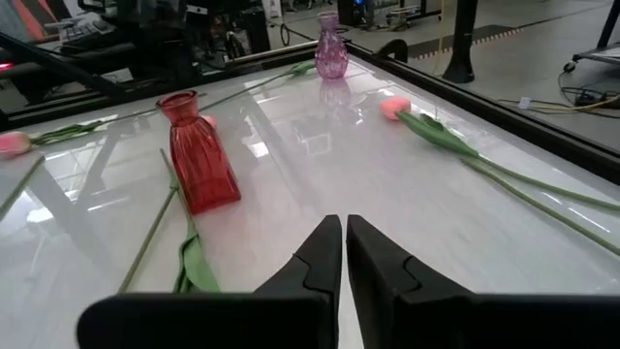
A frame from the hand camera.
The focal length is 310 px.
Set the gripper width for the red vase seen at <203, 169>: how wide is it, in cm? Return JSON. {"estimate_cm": 4.6}
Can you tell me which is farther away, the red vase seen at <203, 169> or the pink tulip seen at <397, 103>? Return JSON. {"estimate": "pink tulip"}
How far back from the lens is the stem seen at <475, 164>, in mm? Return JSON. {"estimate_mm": 321}
